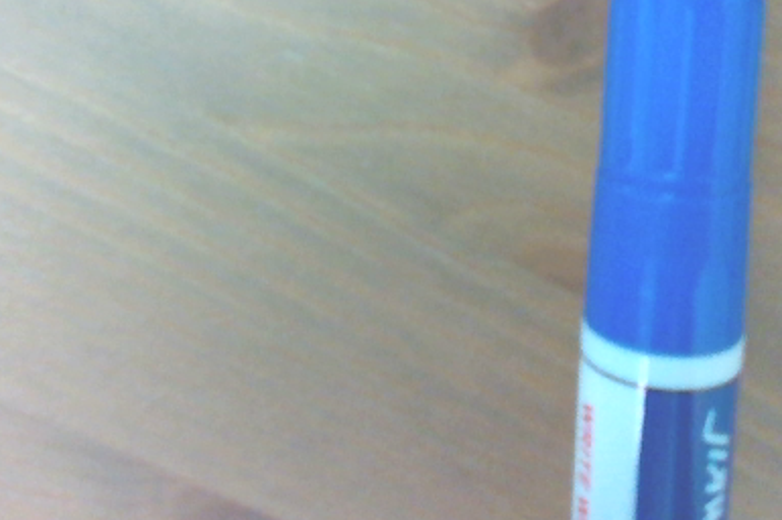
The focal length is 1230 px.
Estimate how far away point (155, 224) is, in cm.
14.8
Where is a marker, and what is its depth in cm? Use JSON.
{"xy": [671, 210], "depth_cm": 12.7}
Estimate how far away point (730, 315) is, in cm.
13.0
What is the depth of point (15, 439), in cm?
15.5
